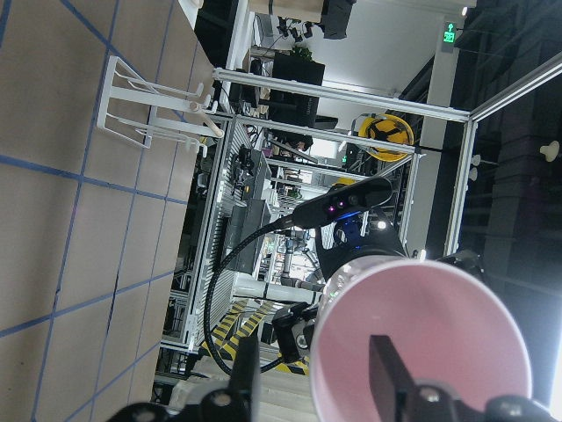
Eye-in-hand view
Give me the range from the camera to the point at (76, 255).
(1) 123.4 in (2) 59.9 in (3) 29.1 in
3
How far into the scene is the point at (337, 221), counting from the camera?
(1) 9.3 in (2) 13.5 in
2
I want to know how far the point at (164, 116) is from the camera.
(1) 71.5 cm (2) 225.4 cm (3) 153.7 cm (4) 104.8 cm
4
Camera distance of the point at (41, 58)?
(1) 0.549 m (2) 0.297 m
1
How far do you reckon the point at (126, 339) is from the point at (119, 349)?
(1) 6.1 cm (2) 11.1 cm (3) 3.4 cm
3
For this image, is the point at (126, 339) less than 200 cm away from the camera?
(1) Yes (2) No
1
